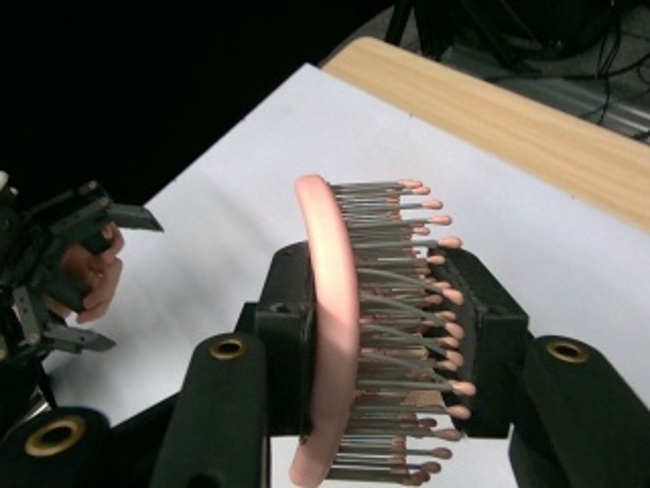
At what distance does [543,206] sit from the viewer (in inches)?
15.58

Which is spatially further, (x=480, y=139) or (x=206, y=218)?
(x=206, y=218)

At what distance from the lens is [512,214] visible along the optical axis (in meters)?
0.40

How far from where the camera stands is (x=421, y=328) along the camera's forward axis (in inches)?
3.49

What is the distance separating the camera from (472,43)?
4.888 feet

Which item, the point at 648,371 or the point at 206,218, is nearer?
the point at 648,371

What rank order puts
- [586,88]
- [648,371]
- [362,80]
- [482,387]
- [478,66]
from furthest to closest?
[478,66], [586,88], [362,80], [648,371], [482,387]

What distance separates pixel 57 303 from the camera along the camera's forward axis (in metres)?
0.37

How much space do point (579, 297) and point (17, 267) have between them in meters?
0.42

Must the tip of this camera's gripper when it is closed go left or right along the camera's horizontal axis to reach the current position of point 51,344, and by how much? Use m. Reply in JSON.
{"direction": "left", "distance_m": 0.195}

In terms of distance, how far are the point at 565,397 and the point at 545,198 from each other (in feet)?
1.26

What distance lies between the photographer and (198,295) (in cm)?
48.1

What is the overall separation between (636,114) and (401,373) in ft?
4.74

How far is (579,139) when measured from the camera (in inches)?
17.41

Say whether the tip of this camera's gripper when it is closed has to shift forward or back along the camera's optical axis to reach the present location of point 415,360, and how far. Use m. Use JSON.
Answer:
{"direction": "back", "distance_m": 0.027}

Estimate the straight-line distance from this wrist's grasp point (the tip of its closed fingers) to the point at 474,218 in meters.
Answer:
0.33

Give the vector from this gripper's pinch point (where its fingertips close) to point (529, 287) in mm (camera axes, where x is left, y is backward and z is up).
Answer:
(-159, -251, -30)

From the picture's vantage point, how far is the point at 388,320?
89 millimetres

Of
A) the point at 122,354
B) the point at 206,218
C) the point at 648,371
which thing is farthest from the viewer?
the point at 206,218

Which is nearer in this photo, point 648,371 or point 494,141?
point 648,371

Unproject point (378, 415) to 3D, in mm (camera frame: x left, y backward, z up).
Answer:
(-10, -85, -33)

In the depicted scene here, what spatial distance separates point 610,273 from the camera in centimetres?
34.7

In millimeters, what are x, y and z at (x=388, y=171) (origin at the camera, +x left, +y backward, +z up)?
(-69, -476, 78)

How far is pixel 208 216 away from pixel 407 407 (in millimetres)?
484

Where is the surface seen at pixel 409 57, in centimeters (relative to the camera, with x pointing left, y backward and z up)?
(-11.4, -59.2, 25.0)

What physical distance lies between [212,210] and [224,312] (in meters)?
0.14

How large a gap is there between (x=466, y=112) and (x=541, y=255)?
21.3cm
